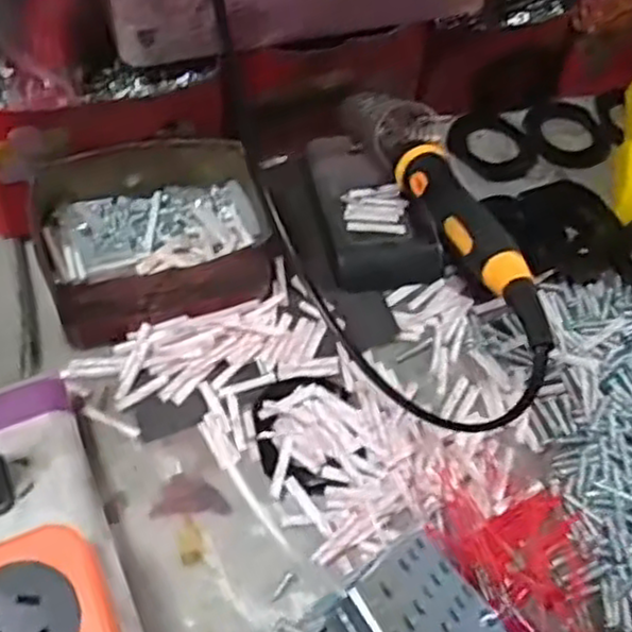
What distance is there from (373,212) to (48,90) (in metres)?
0.182

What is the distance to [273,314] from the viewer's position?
0.401m

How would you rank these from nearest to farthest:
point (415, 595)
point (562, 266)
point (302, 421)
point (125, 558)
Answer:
1. point (415, 595)
2. point (125, 558)
3. point (302, 421)
4. point (562, 266)

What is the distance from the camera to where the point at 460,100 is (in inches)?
19.41

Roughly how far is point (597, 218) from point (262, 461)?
244 millimetres

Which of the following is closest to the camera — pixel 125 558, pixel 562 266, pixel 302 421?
pixel 125 558

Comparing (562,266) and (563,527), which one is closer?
(563,527)

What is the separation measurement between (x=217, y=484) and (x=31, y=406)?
91mm

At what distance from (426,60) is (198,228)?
18.2 centimetres

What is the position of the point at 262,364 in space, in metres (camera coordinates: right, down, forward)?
(-0.026, 0.024, 0.382)

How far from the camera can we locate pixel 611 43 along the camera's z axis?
48.9cm

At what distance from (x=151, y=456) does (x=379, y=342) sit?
12.8 cm

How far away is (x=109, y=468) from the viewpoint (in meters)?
0.355

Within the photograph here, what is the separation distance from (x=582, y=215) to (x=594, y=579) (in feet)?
0.681

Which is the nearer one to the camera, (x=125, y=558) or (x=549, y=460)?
(x=125, y=558)

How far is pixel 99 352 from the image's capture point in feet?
1.273

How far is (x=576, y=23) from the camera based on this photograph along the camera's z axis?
48.3cm

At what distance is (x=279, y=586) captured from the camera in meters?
0.331

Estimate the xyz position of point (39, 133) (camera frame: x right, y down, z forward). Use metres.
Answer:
(-0.133, -0.088, 0.366)

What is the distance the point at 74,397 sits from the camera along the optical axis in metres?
0.370

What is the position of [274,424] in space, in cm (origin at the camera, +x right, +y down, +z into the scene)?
(-2.0, 5.2, 36.9)

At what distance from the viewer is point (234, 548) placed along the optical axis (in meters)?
0.340

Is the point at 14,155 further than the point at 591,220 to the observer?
No
